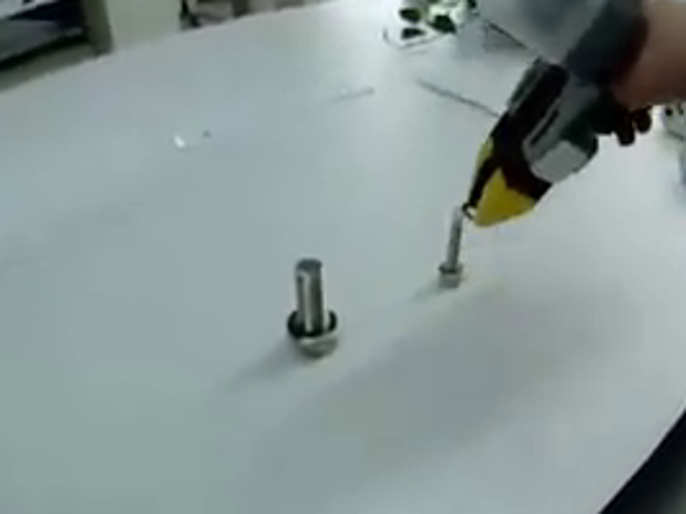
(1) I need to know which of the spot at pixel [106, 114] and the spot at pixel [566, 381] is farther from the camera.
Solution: spot at pixel [106, 114]
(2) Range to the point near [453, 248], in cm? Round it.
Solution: 41
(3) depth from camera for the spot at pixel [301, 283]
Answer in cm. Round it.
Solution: 34
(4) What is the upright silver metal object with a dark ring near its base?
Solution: It is a bolt standing on its head.
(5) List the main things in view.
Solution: Two bolts, a yellow and black tool or gripper, a white table
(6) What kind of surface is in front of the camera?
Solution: It is a smooth, plain white tabletop.
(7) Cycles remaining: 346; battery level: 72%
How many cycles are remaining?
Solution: There are 346 cycles remaining.
